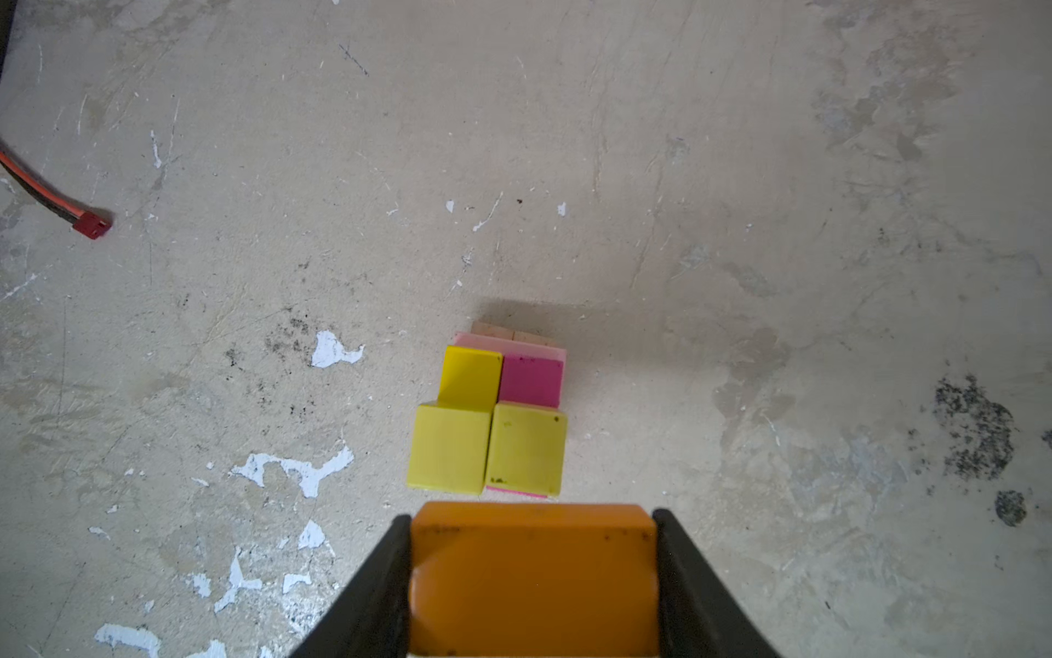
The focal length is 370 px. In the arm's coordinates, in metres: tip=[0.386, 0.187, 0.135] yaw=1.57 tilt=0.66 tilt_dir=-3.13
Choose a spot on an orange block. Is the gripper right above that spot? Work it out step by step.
Orange block: pixel (532, 574)
Going straight down, the gripper lands at: (520, 538)
Gap right in the image ~ 0.002 m
Gap up in the image ~ 0.000 m
Image right, in the arm's axes = (cos(yaw), sin(yaw)) = (cos(1.57), sin(1.57)) = (0.001, 1.000)
Image up, in the arm's axes = (-sin(yaw), cos(yaw)) = (-1.000, 0.001)
Move = gap right * image right + gap up * image up = 0.002 * (0.001, 1.000) + 0.000 * (-1.000, 0.001) = (0.000, 0.002) m
Goal = tip + move = (0.386, 0.187) + (0.000, 0.002) = (0.386, 0.189) m
Length of the move = sqrt(0.000**2 + 0.002**2) = 0.002 m
Lined up (within 0.02 m)? 0.002 < 0.02, so yes
